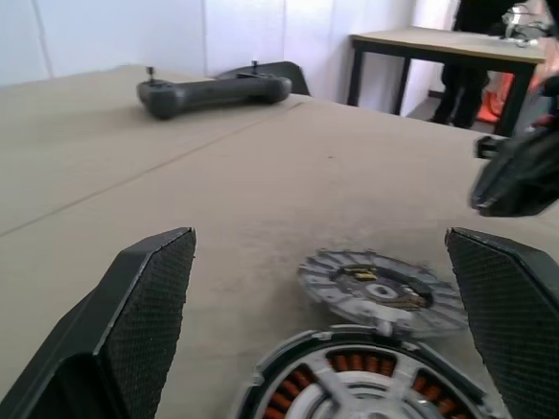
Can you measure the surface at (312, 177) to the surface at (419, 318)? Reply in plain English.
191 millimeters or so.
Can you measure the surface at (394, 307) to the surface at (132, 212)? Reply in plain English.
190 millimeters or so.
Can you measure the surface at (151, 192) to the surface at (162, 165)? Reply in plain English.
53 millimeters or so.
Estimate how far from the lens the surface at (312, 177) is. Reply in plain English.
Estimated at 339 millimeters.
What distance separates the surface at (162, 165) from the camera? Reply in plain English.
Roughly 342 millimeters.
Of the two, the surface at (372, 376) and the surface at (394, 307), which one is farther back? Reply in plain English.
The surface at (394, 307) is deeper.
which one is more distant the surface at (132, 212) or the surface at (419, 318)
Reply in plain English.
The surface at (132, 212) is further.
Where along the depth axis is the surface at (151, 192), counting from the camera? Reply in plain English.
Roughly 297 millimeters.
